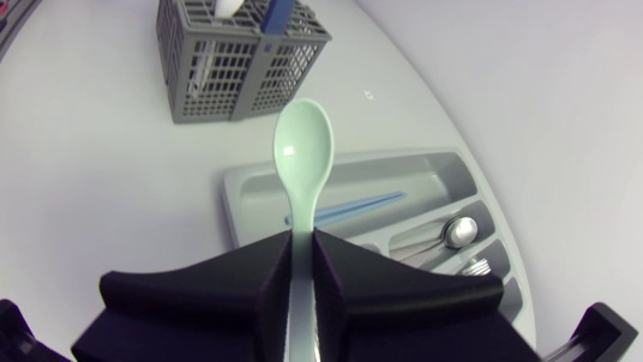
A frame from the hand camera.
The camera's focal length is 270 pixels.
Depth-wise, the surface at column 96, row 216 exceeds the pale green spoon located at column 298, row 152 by 6.1 cm.
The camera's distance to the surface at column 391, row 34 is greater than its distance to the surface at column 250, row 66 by 48.0 cm.
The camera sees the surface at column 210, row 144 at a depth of 26.2 cm.
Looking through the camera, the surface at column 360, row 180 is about 32.8 cm away.
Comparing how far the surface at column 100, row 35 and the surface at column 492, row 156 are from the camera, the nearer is the surface at column 100, row 35.
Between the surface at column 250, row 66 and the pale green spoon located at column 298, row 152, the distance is 15.6 cm.
